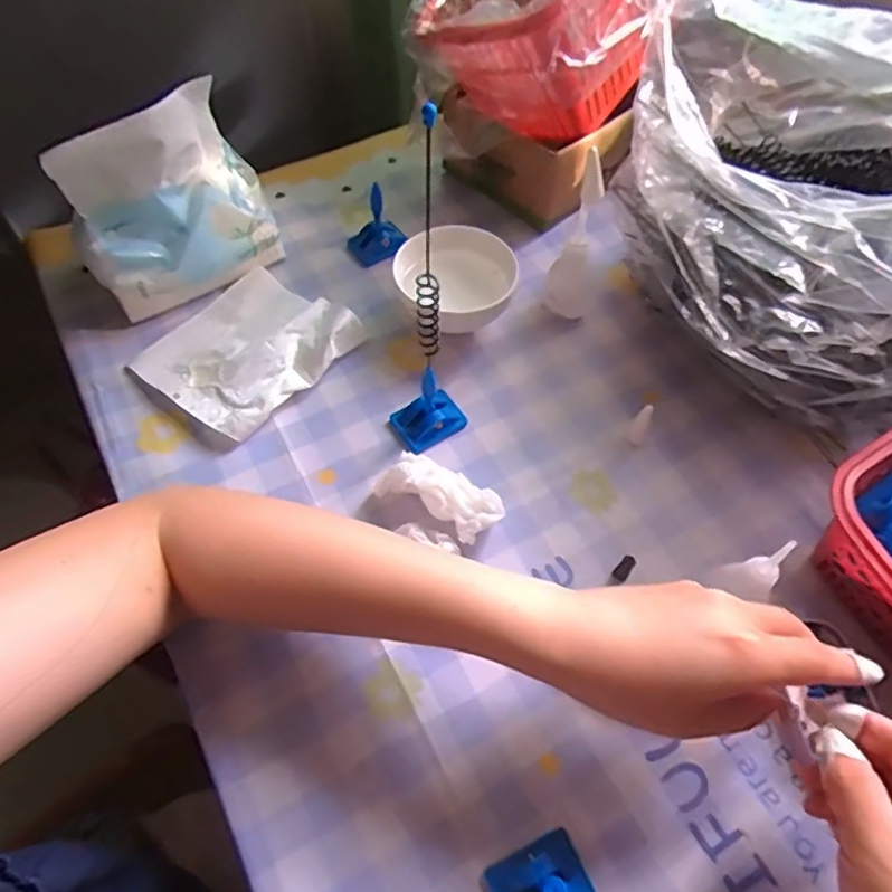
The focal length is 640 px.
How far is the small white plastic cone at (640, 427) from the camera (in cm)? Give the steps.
Endpoints: (649, 403), (633, 445)
Actual span ≈ 3.0 cm
Span in pixels = √((649 - 633)² + (445 - 403)²) = 45 px
Depth = focal length · actual span / span in pixels = 640 · 3.0 / 45 = 42.7 cm
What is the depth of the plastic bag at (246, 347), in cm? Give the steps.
Endpoints: (190, 428), (343, 305)
Actual span ≈ 14.1 cm
Span in pixels = √((343 - 190)² + (428 - 305)²) = 196 px
Depth = focal length · actual span / span in pixels = 640 · 14.1 / 196 = 46.0 cm
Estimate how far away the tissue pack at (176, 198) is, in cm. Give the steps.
Endpoints: (123, 118), (205, 295)
Actual span ≈ 13.7 cm
Span in pixels = √((205 - 123)² + (295 - 118)²) = 195 px
Depth = focal length · actual span / span in pixels = 640 · 13.7 / 195 = 45.0 cm
